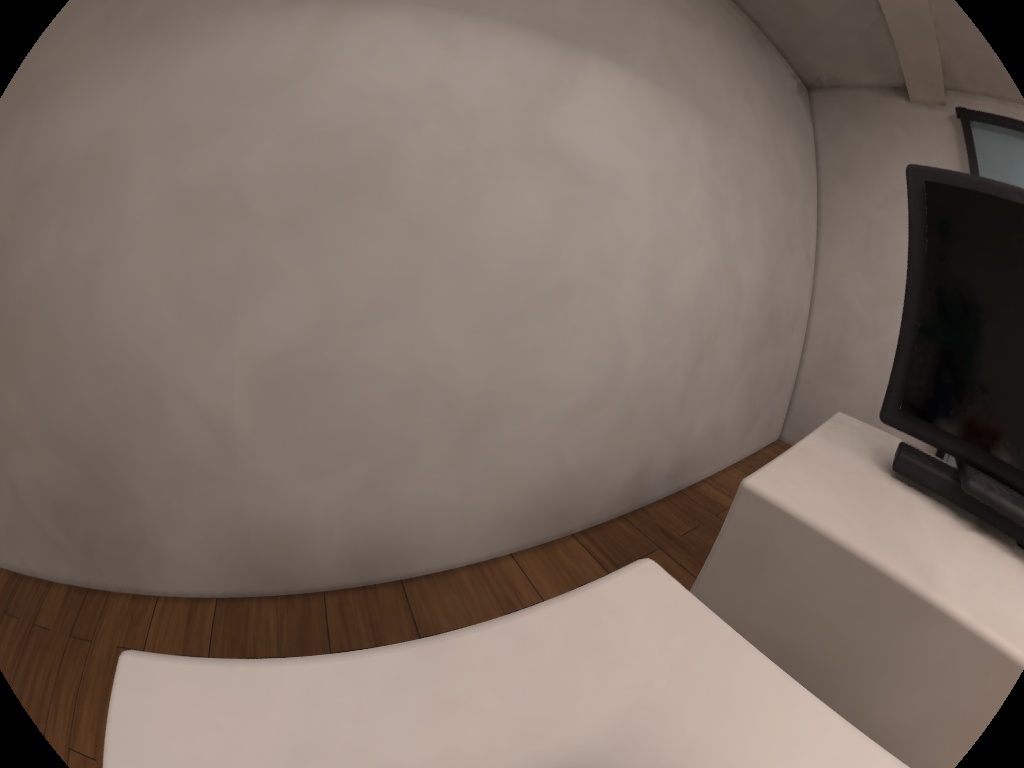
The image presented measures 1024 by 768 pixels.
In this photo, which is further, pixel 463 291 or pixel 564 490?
pixel 564 490

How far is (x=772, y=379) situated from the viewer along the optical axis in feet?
6.099

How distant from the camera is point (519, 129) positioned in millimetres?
770

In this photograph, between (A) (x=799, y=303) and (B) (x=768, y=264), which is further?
(A) (x=799, y=303)

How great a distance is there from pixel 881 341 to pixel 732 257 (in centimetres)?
152.6

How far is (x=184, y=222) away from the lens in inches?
19.38

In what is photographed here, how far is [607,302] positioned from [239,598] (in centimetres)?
159.7

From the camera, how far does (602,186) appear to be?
0.928m

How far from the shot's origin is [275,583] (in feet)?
2.769

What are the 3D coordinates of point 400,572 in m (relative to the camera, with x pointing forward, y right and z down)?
(1.042, -0.379, 0.640)

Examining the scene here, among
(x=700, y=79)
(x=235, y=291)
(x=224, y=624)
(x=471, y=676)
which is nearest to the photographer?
(x=471, y=676)

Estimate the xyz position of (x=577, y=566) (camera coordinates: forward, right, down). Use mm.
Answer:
(1177, 243, 677)

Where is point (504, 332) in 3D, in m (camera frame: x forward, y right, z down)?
(0.944, -0.020, -0.139)

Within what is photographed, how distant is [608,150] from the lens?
0.896 meters

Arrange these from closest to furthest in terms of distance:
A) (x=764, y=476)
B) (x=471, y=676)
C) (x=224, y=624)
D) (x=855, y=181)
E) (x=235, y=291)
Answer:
(x=471, y=676) → (x=764, y=476) → (x=235, y=291) → (x=224, y=624) → (x=855, y=181)

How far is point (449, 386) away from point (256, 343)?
0.508 metres

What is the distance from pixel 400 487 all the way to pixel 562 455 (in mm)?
546

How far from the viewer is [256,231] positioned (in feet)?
1.937

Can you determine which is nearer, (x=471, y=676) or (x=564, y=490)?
(x=471, y=676)

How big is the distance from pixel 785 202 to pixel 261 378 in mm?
2553

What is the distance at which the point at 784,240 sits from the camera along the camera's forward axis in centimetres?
151.8

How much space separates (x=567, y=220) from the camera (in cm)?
91.7

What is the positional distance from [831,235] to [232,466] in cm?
343.6
